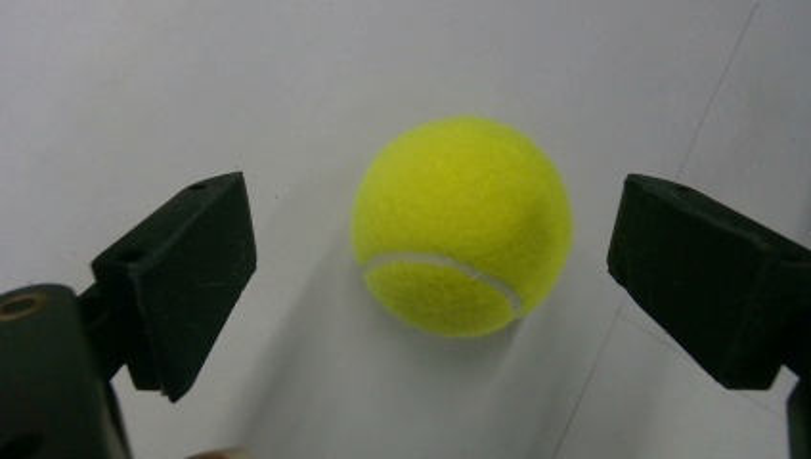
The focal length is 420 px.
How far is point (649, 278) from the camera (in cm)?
8.5
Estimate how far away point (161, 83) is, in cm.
16.4
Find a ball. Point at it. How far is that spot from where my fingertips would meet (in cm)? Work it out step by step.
Where the fingertips would meet: pixel (423, 211), depth ~ 10.8 cm
Ball: pixel (460, 224), depth ~ 9.8 cm
Ahead = object depth - fingertip depth = 9.8 - 10.8 = -1.0 cm
Right of the fingertips ~ 0.8 cm
Down from the fingertips ~ 0.3 cm
Total distance = sqrt(ahead**2 + right**2 + down**2) = sqrt((-1.0)**2 + 0.8**2 + 0.3**2) = 1.3 cm
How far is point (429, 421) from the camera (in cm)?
14.5
